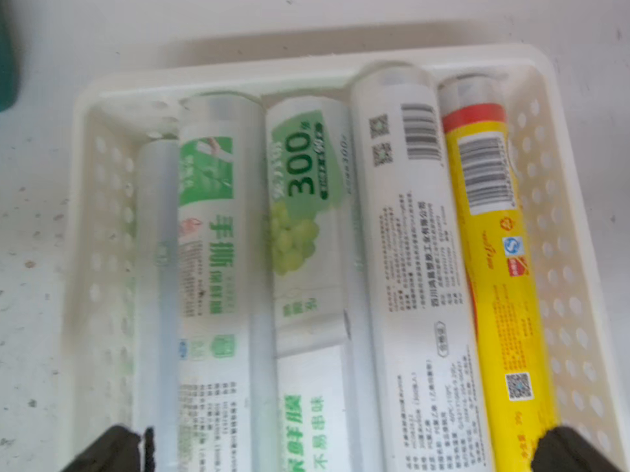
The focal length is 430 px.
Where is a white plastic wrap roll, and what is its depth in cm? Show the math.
Pixel: (228, 392)
Edge pixels: (179, 344), (274, 343)
Apparent size = √((274 − 179)² + (344 − 343)²) = 95 px
True size ≈ 4.4 cm
Depth = focal length × true size / apparent size = 430 × 4.4 / 95 = 19.9 cm
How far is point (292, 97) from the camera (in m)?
0.242
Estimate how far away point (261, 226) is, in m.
0.221
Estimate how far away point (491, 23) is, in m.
0.332
